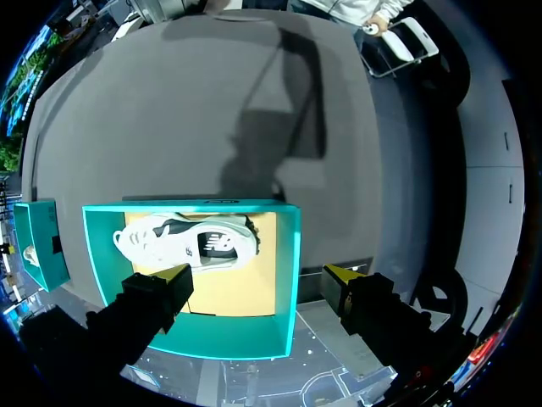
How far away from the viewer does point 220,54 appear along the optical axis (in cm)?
33.0

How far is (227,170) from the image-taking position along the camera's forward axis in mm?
356

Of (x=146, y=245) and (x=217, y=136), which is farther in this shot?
(x=217, y=136)

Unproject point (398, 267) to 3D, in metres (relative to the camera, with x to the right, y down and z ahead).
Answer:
(1.301, 0.634, 1.288)

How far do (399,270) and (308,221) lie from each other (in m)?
1.659

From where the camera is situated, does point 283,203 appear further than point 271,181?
No

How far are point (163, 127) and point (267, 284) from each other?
16.72 inches

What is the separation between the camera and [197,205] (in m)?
0.227

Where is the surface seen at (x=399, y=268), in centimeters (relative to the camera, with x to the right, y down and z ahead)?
(131.9, 64.7, 129.0)

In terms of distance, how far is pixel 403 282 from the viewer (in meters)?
1.318

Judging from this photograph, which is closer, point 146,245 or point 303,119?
point 146,245

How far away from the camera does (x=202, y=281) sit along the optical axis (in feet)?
1.180

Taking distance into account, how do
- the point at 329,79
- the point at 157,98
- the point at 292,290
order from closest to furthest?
the point at 292,290, the point at 157,98, the point at 329,79

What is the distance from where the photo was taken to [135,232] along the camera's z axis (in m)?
0.277

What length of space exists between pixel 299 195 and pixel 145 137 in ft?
1.236

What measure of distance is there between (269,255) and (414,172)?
1.701 metres

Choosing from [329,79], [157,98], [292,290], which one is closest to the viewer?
[292,290]

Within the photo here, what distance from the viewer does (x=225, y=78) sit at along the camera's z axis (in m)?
0.338

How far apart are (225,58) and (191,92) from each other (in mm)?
128

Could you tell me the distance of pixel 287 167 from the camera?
368 mm

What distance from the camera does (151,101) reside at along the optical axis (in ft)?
1.059

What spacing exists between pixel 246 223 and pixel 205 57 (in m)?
0.424

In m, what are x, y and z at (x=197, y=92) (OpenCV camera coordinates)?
(-0.151, -0.249, 0.335)
